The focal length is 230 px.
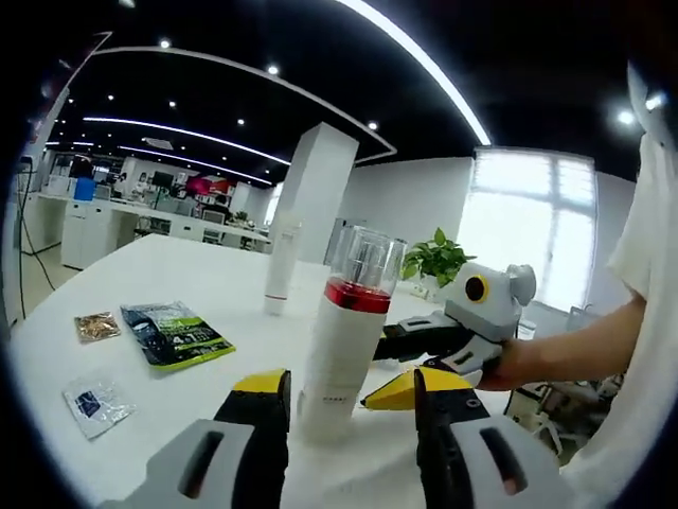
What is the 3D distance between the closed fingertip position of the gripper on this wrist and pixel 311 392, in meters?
0.043

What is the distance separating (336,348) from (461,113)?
244.0cm

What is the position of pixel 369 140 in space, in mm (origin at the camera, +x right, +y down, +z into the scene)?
(329, -2014, 3138)

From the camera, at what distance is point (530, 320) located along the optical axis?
1.596 meters

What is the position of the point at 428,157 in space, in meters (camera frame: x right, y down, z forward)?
(1.190, -1.635, 2.891)

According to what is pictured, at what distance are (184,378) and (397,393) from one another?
18.3 cm

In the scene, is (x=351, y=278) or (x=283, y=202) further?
(x=283, y=202)

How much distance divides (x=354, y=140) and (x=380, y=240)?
3.426m

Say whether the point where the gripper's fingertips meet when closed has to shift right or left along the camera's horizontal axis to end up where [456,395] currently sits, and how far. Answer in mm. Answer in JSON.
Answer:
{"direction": "right", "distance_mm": 47}

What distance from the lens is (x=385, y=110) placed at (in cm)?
231.6

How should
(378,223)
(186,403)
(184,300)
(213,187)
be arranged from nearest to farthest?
1. (186,403)
2. (184,300)
3. (378,223)
4. (213,187)

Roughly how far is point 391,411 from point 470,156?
10.289ft

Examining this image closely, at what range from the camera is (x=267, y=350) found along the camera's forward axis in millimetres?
256

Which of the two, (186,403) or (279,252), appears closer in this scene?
(186,403)

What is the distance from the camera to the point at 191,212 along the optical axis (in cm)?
318.0

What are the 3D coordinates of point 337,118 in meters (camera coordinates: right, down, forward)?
(-0.159, -2.142, 2.699)

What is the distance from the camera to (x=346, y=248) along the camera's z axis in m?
0.135

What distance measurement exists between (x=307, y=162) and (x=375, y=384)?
9.732ft

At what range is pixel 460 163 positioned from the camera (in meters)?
2.497

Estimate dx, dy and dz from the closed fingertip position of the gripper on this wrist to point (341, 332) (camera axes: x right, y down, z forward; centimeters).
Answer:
(-0.1, -1.2, 0.4)

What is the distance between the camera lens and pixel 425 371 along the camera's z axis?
96 millimetres

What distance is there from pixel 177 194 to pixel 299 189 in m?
3.375

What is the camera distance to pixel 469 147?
7.874ft

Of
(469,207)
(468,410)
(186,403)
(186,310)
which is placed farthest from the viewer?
(469,207)

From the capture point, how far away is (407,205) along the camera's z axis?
3.058 metres

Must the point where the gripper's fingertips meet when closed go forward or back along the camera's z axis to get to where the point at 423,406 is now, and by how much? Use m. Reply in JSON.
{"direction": "back", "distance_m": 0.048}

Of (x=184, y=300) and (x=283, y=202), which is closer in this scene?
(x=184, y=300)
